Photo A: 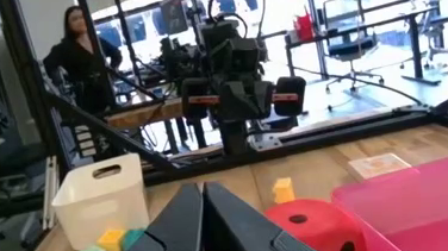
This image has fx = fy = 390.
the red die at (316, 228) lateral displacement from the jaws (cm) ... 11.4 right
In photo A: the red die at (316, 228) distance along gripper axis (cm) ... 19.0
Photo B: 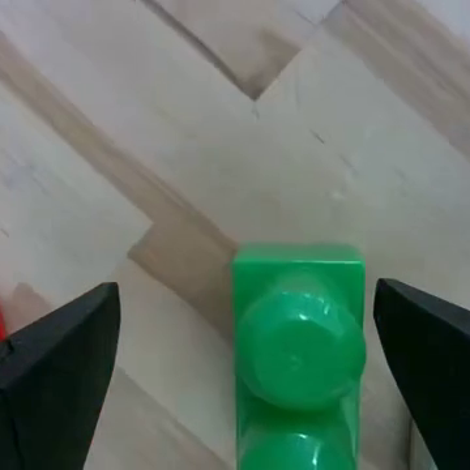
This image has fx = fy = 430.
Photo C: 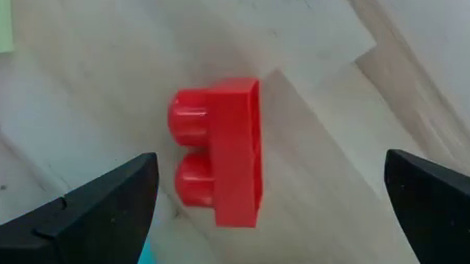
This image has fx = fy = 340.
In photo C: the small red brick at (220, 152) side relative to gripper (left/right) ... left
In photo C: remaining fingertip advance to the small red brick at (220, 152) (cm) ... 3.2
